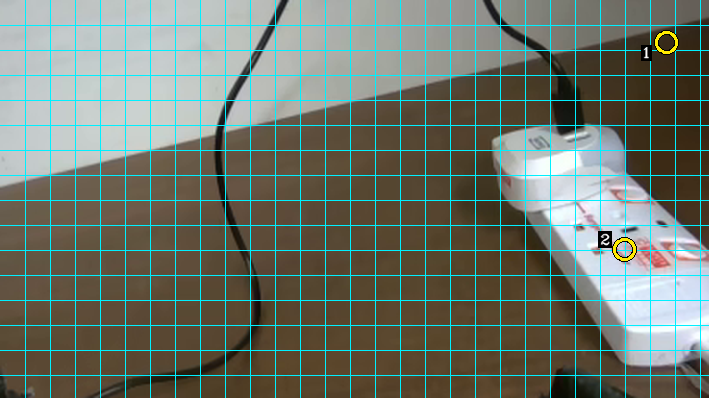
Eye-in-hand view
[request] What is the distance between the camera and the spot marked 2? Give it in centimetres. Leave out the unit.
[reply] 31.7
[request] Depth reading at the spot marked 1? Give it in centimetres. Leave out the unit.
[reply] 59.2
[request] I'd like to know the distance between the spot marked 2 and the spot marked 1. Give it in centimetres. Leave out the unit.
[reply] 36.8
